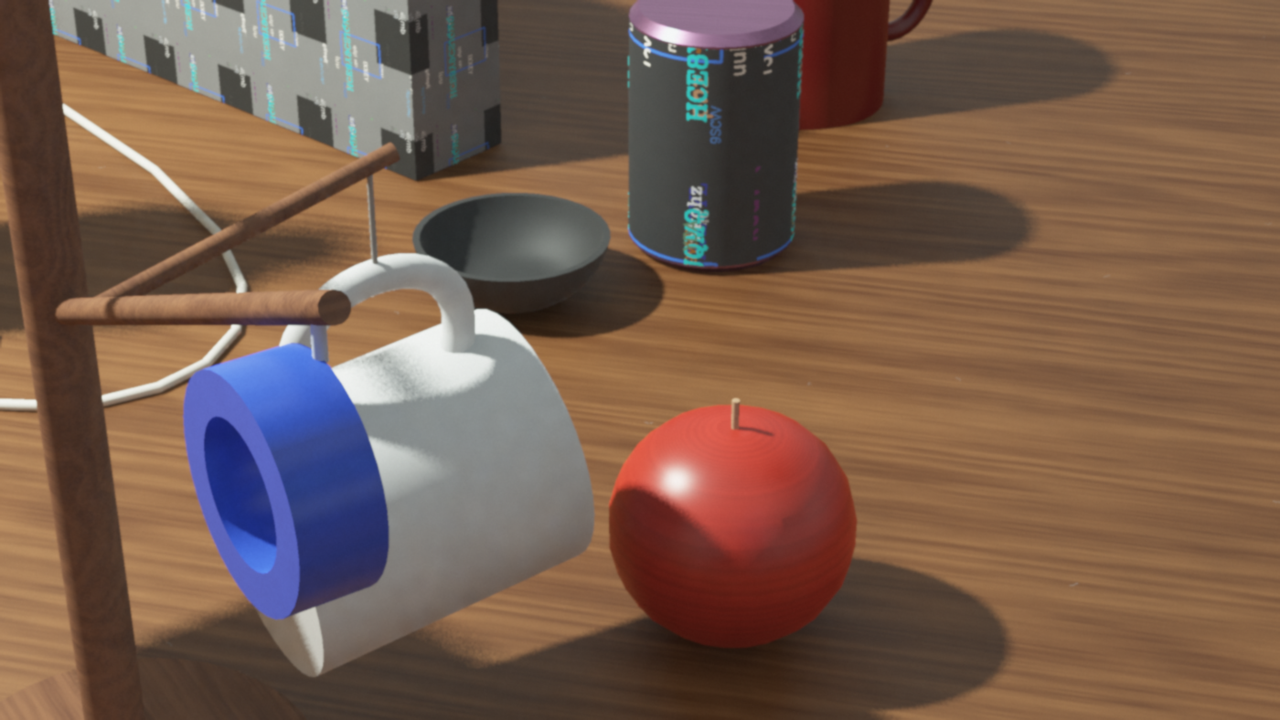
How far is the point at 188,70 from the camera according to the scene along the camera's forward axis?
1.130 meters

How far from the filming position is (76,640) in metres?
0.624

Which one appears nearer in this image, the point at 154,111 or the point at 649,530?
the point at 649,530

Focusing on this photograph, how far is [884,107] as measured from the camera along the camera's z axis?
3.682 ft

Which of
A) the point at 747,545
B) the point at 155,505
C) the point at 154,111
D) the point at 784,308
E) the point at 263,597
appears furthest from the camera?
the point at 154,111

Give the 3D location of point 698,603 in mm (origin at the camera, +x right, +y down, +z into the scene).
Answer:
(18, 76, 697)

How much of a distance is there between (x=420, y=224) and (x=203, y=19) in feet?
0.764

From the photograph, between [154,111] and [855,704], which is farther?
[154,111]

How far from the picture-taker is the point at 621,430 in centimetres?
85.0

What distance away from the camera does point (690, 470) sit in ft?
2.288

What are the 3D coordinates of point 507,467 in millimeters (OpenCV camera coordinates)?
(-38, 31, 640)

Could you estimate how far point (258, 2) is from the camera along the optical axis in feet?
3.511

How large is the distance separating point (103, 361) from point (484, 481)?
0.311m

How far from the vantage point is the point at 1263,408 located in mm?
867

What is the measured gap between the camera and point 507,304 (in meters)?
0.910

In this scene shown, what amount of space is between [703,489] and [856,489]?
138 mm

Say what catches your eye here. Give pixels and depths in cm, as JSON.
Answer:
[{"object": "can", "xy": [713, 131], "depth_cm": 92.7}]

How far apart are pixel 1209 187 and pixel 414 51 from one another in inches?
14.81
